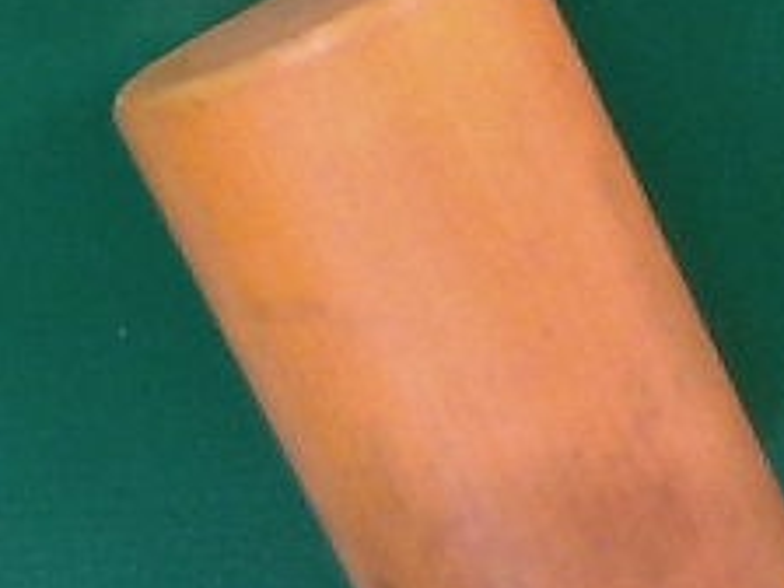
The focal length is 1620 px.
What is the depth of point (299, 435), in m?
0.162
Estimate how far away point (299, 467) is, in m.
0.167
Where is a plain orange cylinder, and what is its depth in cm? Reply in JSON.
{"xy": [390, 173], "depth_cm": 14.8}
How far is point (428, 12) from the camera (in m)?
0.148
